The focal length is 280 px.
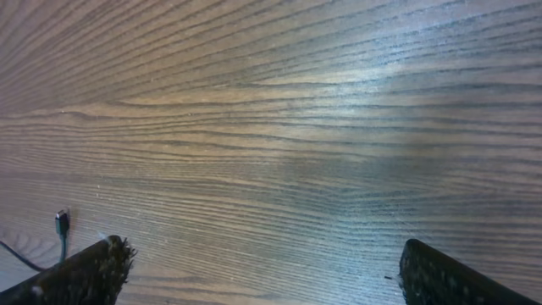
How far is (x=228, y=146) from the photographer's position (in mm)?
207

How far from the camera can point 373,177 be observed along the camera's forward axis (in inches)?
6.56

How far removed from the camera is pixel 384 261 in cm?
17.4

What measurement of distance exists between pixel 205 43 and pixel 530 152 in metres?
0.202

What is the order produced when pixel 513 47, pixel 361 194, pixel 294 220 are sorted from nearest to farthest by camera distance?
pixel 513 47
pixel 361 194
pixel 294 220

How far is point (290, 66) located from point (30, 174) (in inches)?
14.20

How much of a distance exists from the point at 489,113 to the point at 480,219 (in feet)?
0.185

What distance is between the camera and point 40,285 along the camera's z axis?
0.062 m

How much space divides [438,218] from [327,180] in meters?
0.066

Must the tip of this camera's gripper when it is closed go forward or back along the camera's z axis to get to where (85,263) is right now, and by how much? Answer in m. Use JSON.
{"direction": "back", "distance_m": 0.022}

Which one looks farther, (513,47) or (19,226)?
(19,226)

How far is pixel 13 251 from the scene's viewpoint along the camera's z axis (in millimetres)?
399

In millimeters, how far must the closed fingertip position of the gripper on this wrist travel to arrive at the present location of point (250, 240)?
126

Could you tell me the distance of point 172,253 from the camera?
25.6cm

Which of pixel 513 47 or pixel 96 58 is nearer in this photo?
pixel 513 47

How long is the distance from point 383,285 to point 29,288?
181mm

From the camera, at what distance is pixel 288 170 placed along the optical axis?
190 millimetres

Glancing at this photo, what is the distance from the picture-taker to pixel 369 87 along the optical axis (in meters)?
0.158

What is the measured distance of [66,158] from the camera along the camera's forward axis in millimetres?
300

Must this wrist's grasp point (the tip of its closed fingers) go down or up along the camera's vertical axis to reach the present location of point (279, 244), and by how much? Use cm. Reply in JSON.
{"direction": "down", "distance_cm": 3.4}

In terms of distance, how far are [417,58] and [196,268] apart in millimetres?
234

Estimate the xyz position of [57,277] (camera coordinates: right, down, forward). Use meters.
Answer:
(-0.051, 0.030, 0.066)

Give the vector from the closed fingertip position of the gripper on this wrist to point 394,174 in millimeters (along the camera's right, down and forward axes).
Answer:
(74, -21, 66)

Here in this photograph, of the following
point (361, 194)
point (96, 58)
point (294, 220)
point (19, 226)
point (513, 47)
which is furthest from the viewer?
point (19, 226)

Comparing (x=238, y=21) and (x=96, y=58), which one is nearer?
(x=238, y=21)

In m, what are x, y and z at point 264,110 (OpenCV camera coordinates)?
(-0.003, -0.028, 0.189)

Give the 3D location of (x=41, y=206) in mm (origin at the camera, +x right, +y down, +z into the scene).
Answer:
(-287, 70, 343)
